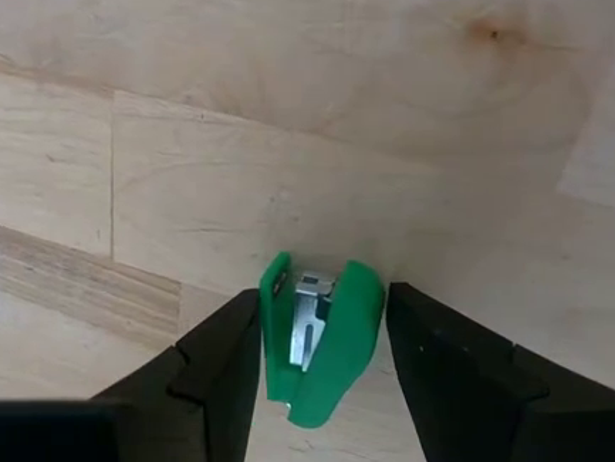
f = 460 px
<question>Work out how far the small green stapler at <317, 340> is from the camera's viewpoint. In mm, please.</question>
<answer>about 94 mm</answer>
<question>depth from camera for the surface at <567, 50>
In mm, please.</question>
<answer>about 79 mm</answer>
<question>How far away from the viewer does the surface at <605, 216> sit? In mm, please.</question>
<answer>about 90 mm</answer>
